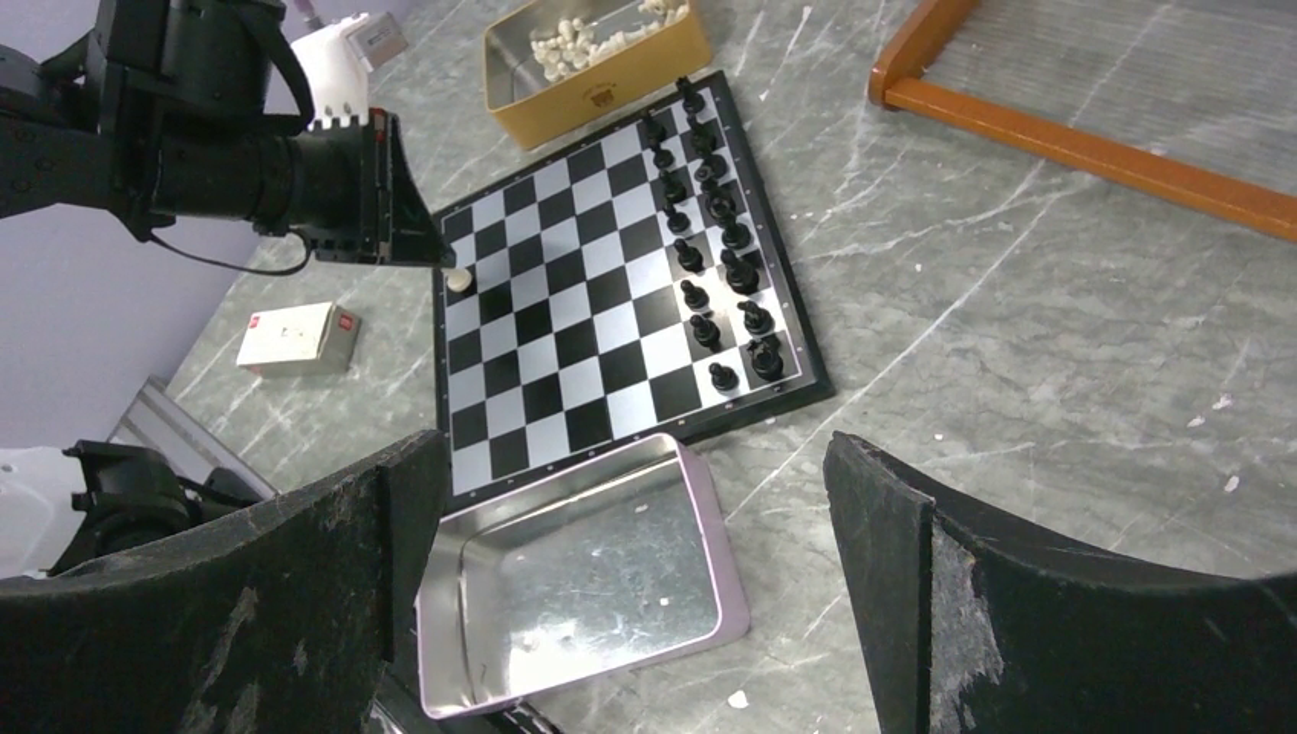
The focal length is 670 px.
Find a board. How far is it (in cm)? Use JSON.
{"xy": [574, 363], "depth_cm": 46.7}
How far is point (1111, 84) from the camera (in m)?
0.399
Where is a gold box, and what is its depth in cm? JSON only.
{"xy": [537, 107], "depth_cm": 55.3}
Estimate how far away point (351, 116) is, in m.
0.411
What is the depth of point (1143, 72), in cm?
39.4
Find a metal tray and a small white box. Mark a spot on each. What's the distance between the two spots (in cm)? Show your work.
Metal tray: at (583, 587), depth ≈ 41.7 cm
Small white box: at (299, 340), depth ≈ 57.7 cm
Difference in the image plane ≈ 31.3 cm
Depth difference = 57.7 − 41.7 = 16.0 cm
Distance = √(difference in the image plane² + depth difference²) = √(31.3² + 16.0²) = 35.2 cm
